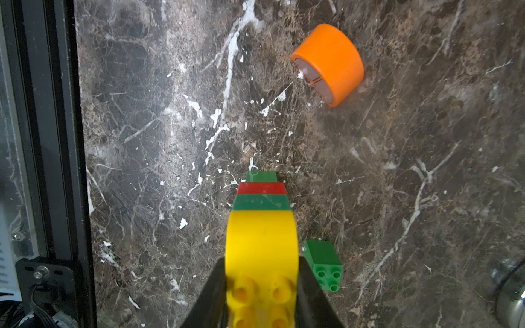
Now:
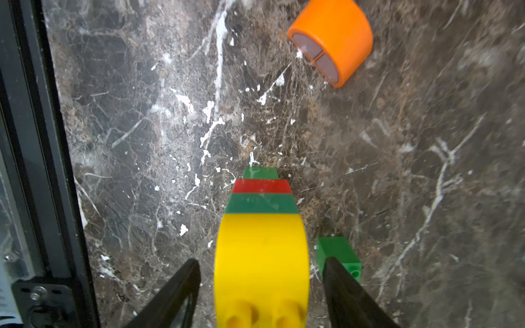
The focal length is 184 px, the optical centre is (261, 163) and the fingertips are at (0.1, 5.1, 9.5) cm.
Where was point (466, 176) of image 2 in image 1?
[442, 195]
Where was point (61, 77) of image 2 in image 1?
[84, 76]
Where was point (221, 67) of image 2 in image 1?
[230, 79]
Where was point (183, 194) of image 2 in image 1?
[186, 190]
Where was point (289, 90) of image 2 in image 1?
[289, 105]
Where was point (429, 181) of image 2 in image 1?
[408, 196]
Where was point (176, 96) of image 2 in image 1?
[187, 102]
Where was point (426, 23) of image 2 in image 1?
[412, 59]
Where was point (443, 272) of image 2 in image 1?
[417, 281]
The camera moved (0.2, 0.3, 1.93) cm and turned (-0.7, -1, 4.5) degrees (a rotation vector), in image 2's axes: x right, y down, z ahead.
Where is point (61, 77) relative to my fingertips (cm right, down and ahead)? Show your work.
Match in image 1: (84, 76)
Lens distortion: small
Corrected for the turn = (84, 76) rotated by (0.7, 1, -4.5) degrees = (83, 89)
Shift in x = 83 − 61 = 22 px
Pixels from centre = 83 − 261 = -178 px
Depth = (focal length × move right − pixels from centre × move ahead) / shift = (184 × 0.2 − (-178) × 1.93) / 22 = (36.8 − (-343.54)) / 22 = 380.34 / 22 = 17.3 cm
Right of the camera ≈ -18.9 cm
Down from the camera ≈ -7.5 cm
Offset = (right, down, depth) − fingertips = (-18.9, -7.5, 17.3) − (0.1, 5.1, 9.5) = (-19.0, -12.6, 7.8) cm
Between the fingers? no
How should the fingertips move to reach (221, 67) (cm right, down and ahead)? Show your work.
Match in image 1: (230, 79)
Lens distortion: small, but non-square pixels can throw off triangulation
Depth ≈ 16.6 cm
Right of the camera ≈ -3.6 cm
Down from the camera ≈ -8.1 cm
Offset = (right, down, depth) − fingertips = (-3.6, -8.1, 16.6) − (0.1, 5.1, 9.5) = (-3.7, -13.2, 7.1) cm
Between the fingers? no
